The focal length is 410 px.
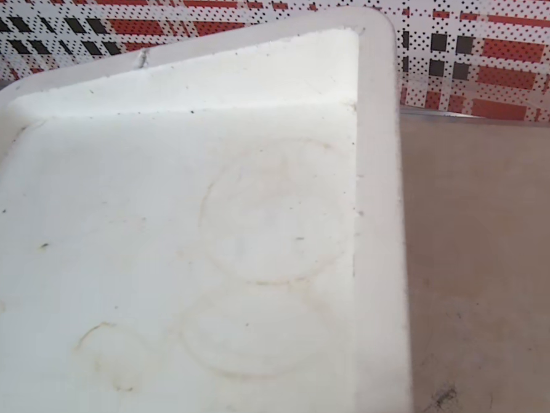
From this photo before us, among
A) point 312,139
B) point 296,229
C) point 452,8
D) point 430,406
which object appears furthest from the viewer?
point 452,8

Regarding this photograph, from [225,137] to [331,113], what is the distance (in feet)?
0.155

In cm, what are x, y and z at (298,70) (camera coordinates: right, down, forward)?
(1.2, -5.2, 17.7)

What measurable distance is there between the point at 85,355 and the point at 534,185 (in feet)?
1.487

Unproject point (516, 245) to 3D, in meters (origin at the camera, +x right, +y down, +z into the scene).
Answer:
(0.256, 0.038, 0.393)

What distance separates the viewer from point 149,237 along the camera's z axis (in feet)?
0.568

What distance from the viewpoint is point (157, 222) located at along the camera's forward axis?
17.6 cm

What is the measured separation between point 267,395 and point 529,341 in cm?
32.8

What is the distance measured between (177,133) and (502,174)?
0.391 meters

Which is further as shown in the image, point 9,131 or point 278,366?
point 9,131

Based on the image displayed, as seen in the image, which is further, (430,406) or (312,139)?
(430,406)

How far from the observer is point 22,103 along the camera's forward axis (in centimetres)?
24.0

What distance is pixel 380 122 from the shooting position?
0.429 feet

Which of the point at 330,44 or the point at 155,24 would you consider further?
the point at 155,24

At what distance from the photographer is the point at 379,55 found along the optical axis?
0.147 metres

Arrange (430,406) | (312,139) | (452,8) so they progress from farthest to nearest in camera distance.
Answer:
(452,8), (430,406), (312,139)

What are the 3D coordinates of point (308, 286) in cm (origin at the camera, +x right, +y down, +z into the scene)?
(1.2, 2.5, 13.6)

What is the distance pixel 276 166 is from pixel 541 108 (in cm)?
46.6

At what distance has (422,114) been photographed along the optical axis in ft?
1.766

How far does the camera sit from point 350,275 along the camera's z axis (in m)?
0.132

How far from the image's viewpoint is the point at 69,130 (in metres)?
0.231

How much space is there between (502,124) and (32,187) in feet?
1.655

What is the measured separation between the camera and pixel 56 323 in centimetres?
16.6
